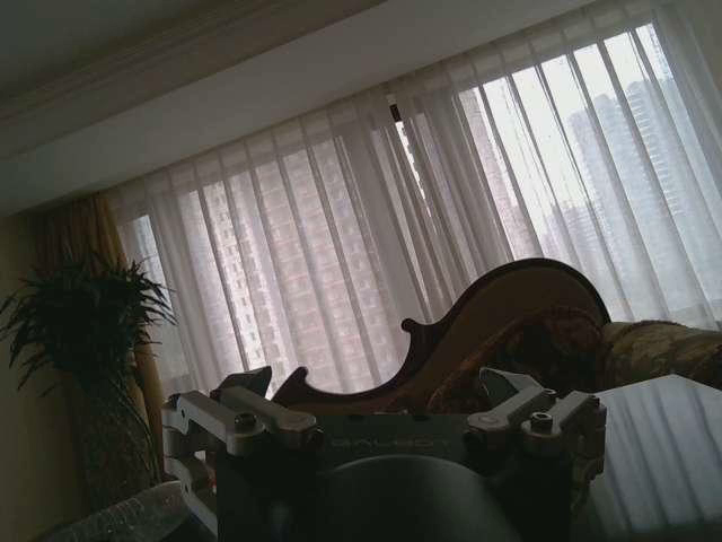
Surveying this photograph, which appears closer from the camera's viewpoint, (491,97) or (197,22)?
(197,22)

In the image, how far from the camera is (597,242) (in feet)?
7.86

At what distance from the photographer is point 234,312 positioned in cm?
273.2

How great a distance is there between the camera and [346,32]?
74.87 inches

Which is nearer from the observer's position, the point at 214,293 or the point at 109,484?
the point at 109,484

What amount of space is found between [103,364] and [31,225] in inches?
56.44

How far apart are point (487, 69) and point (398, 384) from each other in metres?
1.89

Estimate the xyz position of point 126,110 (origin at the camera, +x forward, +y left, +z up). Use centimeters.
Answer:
(197.2, 103.2, 73.8)

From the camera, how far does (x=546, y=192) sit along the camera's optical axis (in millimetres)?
2468

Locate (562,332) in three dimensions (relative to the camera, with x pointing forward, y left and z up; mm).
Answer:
(1574, -740, -211)

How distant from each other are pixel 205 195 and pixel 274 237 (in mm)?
547

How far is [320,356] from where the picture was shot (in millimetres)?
2624

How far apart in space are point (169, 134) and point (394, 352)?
5.674ft

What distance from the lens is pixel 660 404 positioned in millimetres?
586

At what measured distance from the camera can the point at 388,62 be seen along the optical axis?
232.0 centimetres

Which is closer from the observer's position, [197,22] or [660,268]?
[197,22]

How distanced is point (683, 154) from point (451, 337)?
5.519ft

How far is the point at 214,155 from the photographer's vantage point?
2831 mm

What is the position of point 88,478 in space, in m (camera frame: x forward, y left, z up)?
(2.673, 1.638, -1.254)

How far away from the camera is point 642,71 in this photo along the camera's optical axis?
7.919 feet

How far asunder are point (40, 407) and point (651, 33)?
4099 mm
